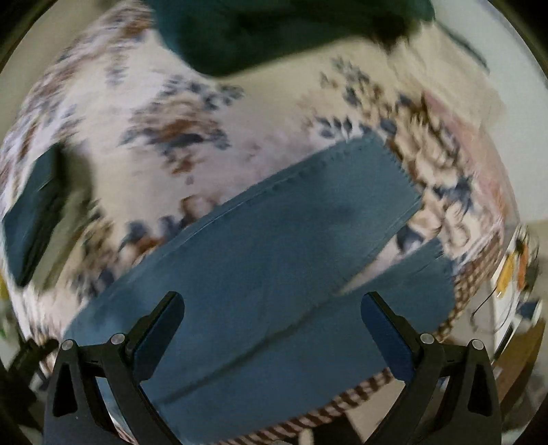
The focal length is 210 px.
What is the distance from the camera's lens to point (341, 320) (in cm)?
20.7

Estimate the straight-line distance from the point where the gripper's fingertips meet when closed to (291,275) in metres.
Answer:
0.080

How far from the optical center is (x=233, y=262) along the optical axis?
0.671 feet

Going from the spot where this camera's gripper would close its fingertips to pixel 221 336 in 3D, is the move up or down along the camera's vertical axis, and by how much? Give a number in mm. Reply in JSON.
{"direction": "down", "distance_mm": 74}

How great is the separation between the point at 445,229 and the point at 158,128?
404 mm

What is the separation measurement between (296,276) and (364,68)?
12.59 inches

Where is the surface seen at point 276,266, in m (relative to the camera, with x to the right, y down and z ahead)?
(0.004, 0.034, 0.206)

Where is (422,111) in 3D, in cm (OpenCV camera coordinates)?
(24.2, -19.5, 23.0)

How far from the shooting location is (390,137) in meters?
0.222

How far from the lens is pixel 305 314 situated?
0.205 metres

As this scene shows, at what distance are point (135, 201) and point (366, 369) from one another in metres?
0.349

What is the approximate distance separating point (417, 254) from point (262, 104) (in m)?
0.263

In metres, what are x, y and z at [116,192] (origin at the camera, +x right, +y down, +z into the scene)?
(-0.189, -0.048, 0.199)

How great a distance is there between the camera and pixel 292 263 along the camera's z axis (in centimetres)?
20.7

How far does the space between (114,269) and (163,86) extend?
0.244 metres

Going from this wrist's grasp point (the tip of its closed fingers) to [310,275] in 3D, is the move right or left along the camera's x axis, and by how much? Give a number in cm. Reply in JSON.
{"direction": "right", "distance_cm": 3.7}

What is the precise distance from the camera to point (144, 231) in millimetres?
200

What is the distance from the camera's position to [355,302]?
0.687 feet

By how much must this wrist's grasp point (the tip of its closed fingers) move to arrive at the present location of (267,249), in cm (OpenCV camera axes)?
(-0.6, -1.9, 7.7)

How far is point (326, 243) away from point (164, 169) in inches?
7.62

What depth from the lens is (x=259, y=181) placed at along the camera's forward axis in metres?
0.209

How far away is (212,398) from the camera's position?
191 mm
